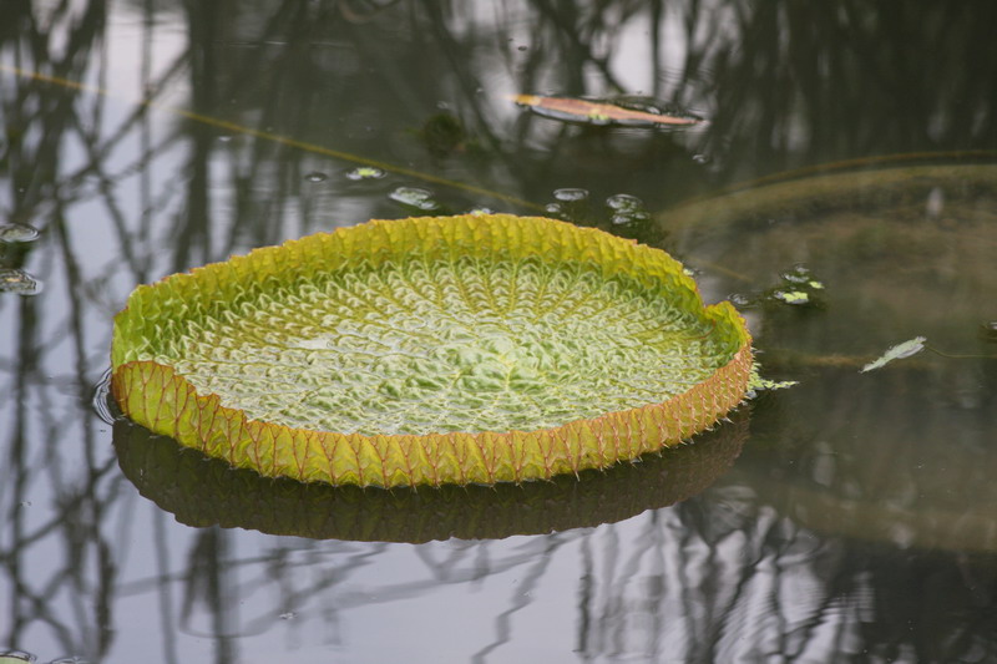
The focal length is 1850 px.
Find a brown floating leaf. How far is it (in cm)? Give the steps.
Location: (597, 112)
Opposite edges: (512, 100), (699, 122)
Size in pixels = sqrt((699 - 512)^2 + (122 - 100)^2) = 188 px
Actual size ≈ 20.0 cm
Distance = focal length * actual size / size in pixels = 1850 * 20.0 / 188 = 196.8 cm
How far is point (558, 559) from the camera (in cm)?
127.0
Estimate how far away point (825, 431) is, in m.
1.410
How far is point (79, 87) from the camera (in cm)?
198.2
